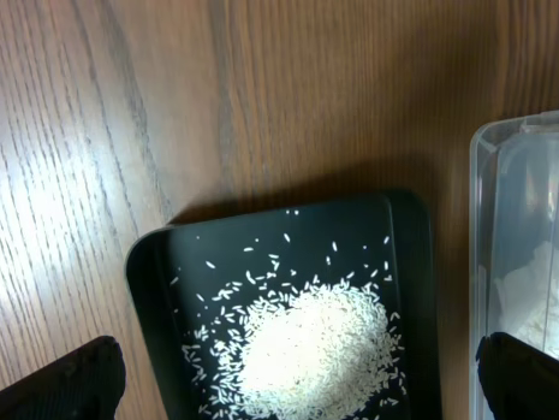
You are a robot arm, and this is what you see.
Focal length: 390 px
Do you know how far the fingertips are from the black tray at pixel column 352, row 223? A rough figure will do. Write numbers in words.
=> Nineteen centimetres.
